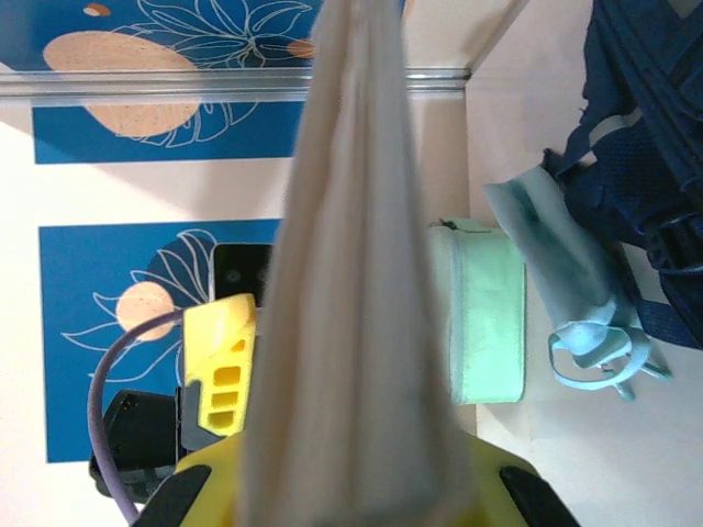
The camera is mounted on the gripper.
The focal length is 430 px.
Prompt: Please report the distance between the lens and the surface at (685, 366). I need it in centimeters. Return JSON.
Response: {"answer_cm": 28.3}

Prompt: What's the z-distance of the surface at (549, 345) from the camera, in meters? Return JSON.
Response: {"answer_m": 0.345}

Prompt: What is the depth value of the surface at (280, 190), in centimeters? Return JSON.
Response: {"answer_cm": 75.0}

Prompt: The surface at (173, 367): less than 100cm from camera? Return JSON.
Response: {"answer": true}

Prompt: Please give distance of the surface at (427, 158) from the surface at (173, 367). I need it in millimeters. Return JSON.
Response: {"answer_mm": 567}

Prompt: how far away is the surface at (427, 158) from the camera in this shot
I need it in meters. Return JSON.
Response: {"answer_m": 0.765}

